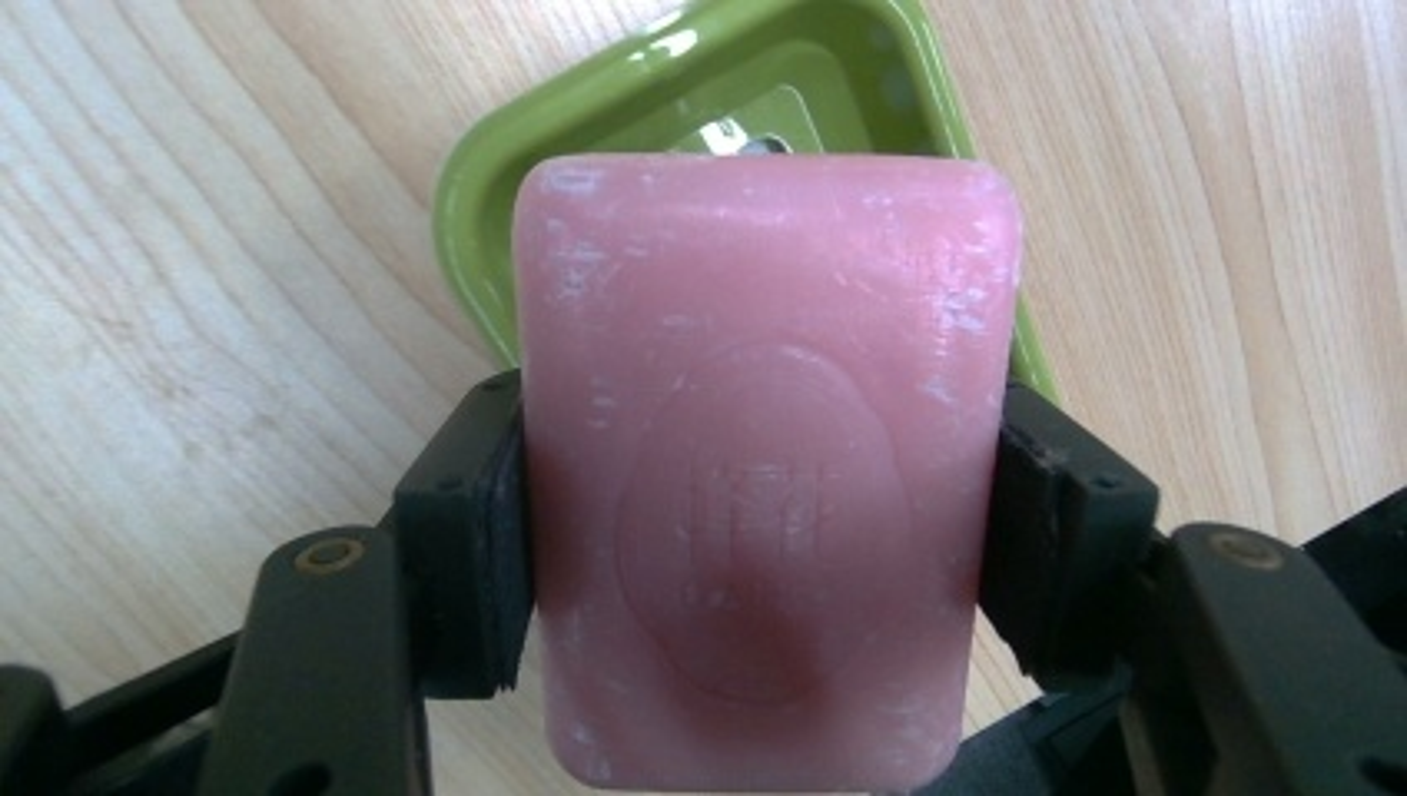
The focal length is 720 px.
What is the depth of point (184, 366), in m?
0.150
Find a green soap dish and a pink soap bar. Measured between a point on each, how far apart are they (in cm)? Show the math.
Green soap dish: pixel (778, 74), depth ≈ 14.4 cm
Pink soap bar: pixel (764, 296), depth ≈ 7.3 cm
Offset across the image ≈ 5.5 cm
Depth offset = 14.4 − 7.3 = 7.1 cm
Distance = √(offset across the image² + depth offset²) = √(5.5² + 7.1²) = 9.0 cm
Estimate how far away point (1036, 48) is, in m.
0.152
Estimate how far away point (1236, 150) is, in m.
0.166
